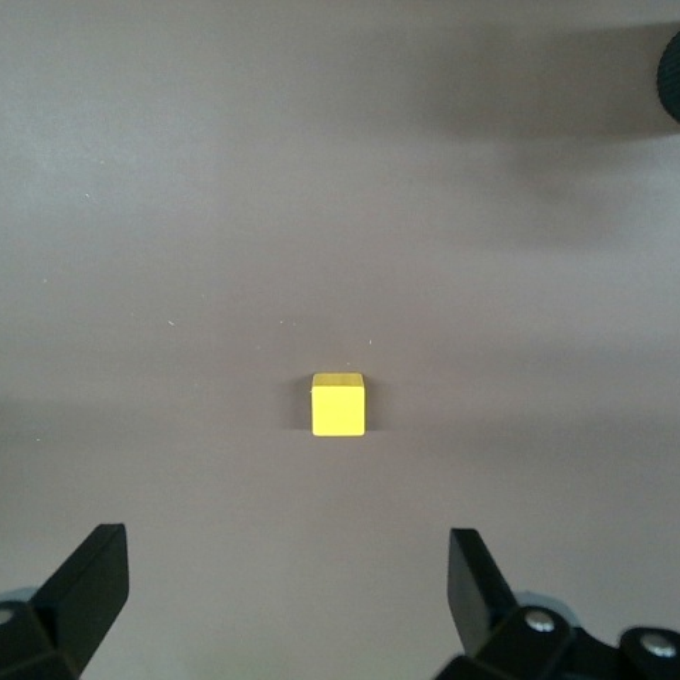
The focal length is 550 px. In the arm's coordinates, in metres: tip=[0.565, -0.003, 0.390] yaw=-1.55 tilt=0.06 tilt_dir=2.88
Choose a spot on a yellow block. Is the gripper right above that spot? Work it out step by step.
Yellow block: at (336, 395)
Spot straight below the gripper: (321, 332)
Gap right in the picture ≈ 0.014 m
Gap up in the picture ≈ -0.052 m
Picture right, in the arm's axes = (cos(yaw), sin(yaw)) = (cos(-1.55), sin(-1.55)) = (0.021, -1.000)
Picture up, in the arm's axes = (-sin(yaw), cos(yaw)) = (1.000, 0.021)
Move = gap right * picture right + gap up * picture up = 0.014 * (0.021, -1.000) + (-0.052) * (1.000, 0.021) = (-0.052, -0.015) m
New position = tip + move = (0.565, -0.003) + (-0.052, -0.015) = (0.513, -0.018) m
Length of the move = sqrt((-0.052)^2 + (-0.015)^2) = 0.054 m
Lined up (within 0.02 m)? 0.054 >= 0.02, so no
